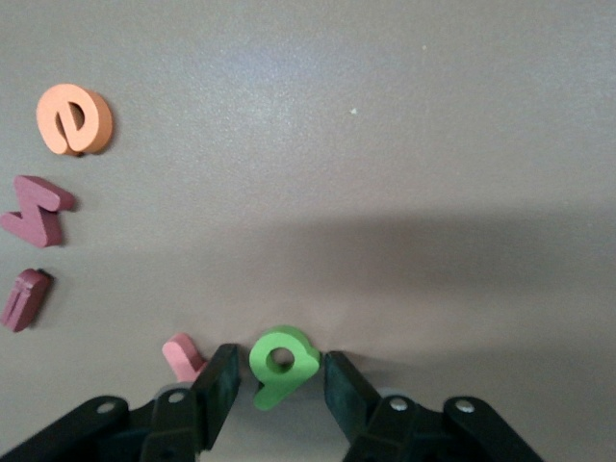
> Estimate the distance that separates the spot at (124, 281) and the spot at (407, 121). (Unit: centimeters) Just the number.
13.0
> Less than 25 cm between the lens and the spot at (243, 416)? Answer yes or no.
Yes
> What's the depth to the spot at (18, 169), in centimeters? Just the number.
15.3
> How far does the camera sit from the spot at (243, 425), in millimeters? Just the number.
159
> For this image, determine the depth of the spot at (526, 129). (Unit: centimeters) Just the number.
12.9
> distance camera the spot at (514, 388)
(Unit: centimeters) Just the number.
14.3
